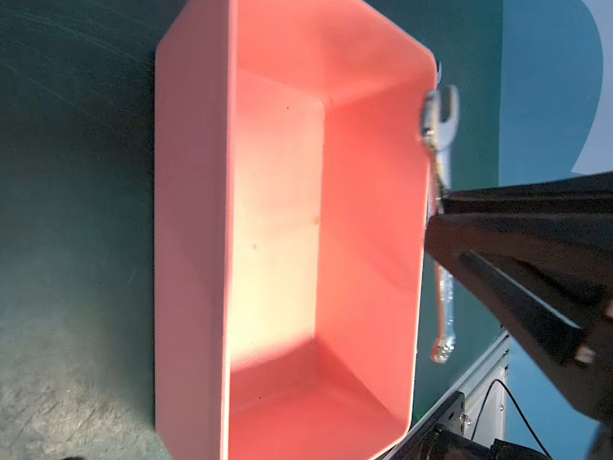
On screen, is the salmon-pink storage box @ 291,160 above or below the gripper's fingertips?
above

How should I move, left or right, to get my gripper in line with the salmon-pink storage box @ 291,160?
right

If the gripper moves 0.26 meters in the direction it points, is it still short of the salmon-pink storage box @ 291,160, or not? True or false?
false

